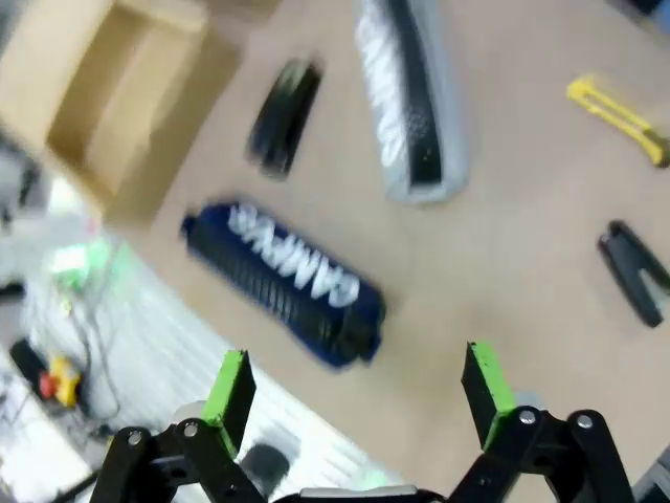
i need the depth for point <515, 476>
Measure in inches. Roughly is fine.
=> 3 inches
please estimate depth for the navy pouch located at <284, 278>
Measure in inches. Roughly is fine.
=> 14 inches
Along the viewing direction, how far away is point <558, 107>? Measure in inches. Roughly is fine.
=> 13 inches
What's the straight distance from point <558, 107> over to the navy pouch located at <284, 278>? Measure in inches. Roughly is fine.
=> 13 inches
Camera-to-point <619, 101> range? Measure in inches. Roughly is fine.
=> 12 inches
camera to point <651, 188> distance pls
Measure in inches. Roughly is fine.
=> 12 inches
